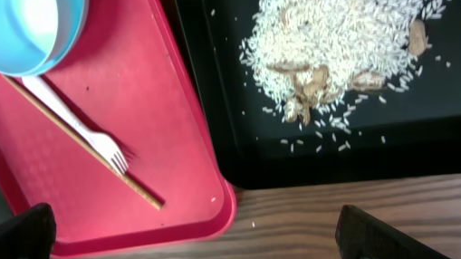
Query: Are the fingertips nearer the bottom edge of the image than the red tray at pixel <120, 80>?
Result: yes
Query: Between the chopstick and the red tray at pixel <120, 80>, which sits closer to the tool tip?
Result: the red tray
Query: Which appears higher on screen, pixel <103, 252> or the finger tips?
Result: the finger tips
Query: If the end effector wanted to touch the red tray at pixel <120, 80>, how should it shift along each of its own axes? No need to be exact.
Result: left 3 inches / down 1 inch / forward 8 inches
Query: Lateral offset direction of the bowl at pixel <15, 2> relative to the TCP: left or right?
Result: left
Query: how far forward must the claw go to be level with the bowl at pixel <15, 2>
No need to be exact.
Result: about 10 inches
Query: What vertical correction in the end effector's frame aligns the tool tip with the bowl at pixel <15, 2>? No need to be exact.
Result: up 2 inches
